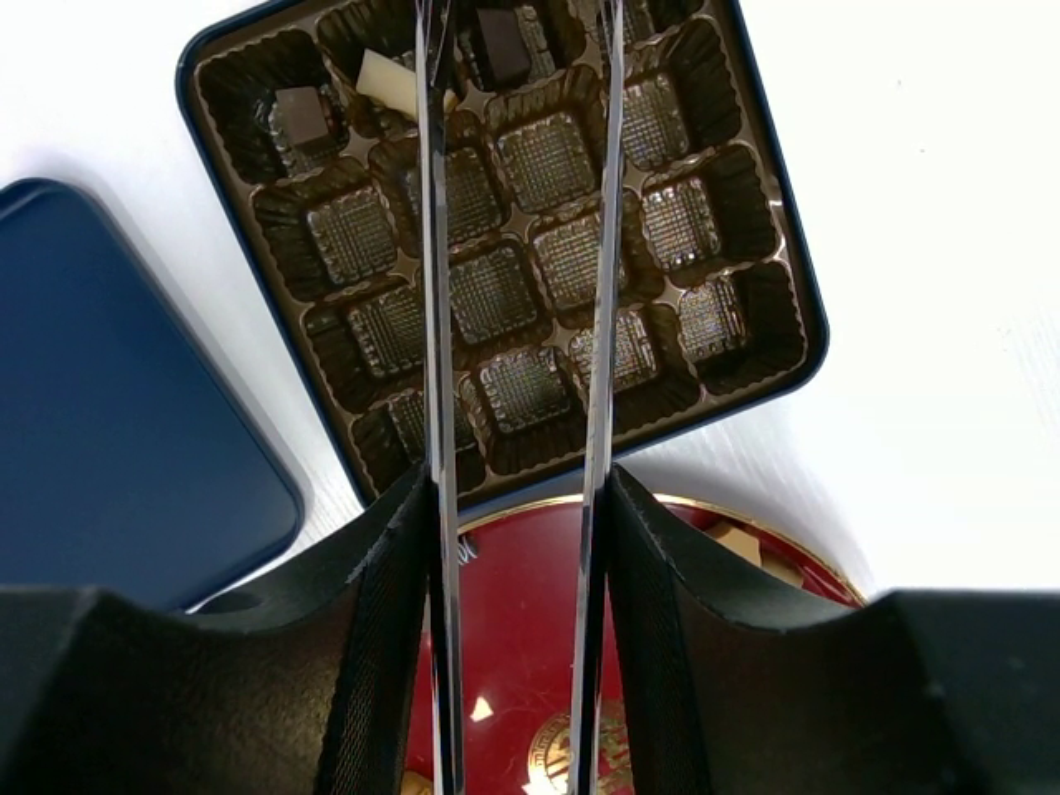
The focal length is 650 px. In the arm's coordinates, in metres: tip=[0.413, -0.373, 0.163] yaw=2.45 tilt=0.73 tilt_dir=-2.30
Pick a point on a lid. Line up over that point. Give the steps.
Lid: at (141, 487)
Where the gripper would land: (509, 395)
Offset right in the image ~ -0.168 m
Offset up in the image ~ -0.043 m
Image right, in the arm's axes = (cos(yaw), sin(yaw)) = (cos(2.45), sin(2.45)) = (-0.770, 0.638)
Image up, in the arm's axes = (-sin(yaw), cos(yaw)) = (-0.638, -0.770)
Move = offset right * image right + offset up * image up = -0.168 * (-0.770, 0.638) + (-0.043) * (-0.638, -0.770) = (0.157, -0.074) m
Target = tip + move = (0.413, -0.373) + (0.157, -0.074) = (0.570, -0.447) m
Length of the move = sqrt(0.157**2 + (-0.074)**2) = 0.174 m
Lined up already (within 0.02 m)? 0.174 >= 0.02, so no
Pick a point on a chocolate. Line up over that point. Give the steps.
Chocolate: at (505, 50)
Where the gripper would land: (509, 395)
Offset right in the image ~ -0.001 m
Offset up in the image ~ 0.131 m
Image right, in the arm's axes = (cos(yaw), sin(yaw)) = (cos(2.45), sin(2.45)) = (-0.770, 0.638)
Image up, in the arm's axes = (-sin(yaw), cos(yaw)) = (-0.638, -0.770)
Move = offset right * image right + offset up * image up = -0.001 * (-0.770, 0.638) + 0.131 * (-0.638, -0.770) = (-0.083, -0.102) m
Target = tip + move = (0.413, -0.373) + (-0.083, -0.102) = (0.330, -0.475) m
Length of the move = sqrt((-0.083)**2 + (-0.102)**2) = 0.132 m
Lined up already (within 0.02 m)? 0.132 >= 0.02, so no
